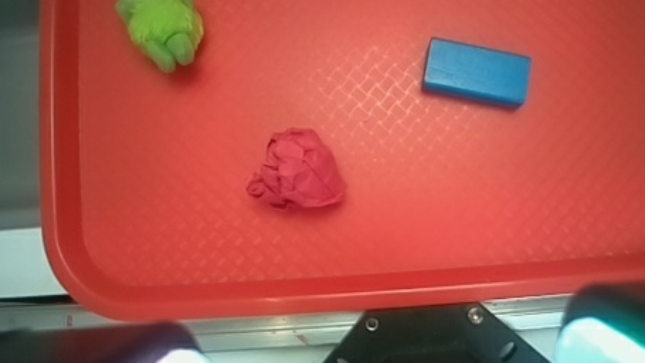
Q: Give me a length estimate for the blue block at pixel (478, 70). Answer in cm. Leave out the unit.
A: 6.0
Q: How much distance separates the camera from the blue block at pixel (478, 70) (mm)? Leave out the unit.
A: 269
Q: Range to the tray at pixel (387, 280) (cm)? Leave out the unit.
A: 26.7
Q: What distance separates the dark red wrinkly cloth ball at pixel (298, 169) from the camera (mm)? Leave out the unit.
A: 238
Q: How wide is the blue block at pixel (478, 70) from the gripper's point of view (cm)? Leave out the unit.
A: 3.1
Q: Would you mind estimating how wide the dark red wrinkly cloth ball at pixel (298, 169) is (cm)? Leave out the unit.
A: 4.1
